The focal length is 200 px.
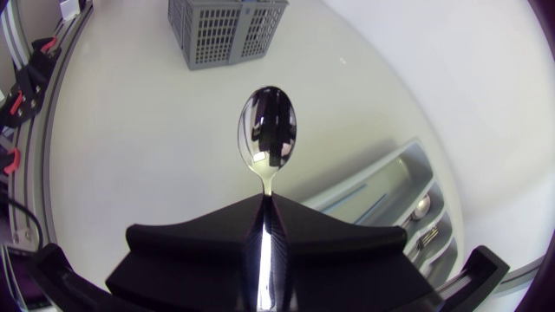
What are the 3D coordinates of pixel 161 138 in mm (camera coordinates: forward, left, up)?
(215, 132, 10)

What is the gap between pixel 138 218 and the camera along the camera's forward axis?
0.167m

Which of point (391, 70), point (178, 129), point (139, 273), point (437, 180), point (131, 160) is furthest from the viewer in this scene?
point (391, 70)

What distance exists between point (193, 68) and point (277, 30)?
0.801ft

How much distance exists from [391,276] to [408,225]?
327 mm

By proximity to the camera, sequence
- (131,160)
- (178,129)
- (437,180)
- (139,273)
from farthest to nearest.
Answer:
(437,180) > (178,129) > (131,160) > (139,273)

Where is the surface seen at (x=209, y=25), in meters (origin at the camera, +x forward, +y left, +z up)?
(0.216, 0.079, 0.159)

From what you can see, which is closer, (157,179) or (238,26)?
(157,179)

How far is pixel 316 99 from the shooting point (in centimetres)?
33.2

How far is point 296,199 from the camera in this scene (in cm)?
23.5

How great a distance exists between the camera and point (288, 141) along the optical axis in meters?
0.113

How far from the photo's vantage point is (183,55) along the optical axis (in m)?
0.284

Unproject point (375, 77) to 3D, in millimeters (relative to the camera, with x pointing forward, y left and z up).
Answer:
(462, -288, 188)

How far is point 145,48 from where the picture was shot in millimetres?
272

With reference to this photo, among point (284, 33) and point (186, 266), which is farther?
point (284, 33)

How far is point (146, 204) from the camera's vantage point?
17.6 cm

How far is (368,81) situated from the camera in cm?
43.6

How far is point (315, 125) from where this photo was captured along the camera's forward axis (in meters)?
0.301

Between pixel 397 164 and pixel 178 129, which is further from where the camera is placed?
pixel 397 164

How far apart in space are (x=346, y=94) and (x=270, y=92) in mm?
310

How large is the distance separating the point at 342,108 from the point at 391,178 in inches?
6.20

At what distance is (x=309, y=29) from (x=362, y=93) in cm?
23.5

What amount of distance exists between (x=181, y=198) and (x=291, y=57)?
0.325m
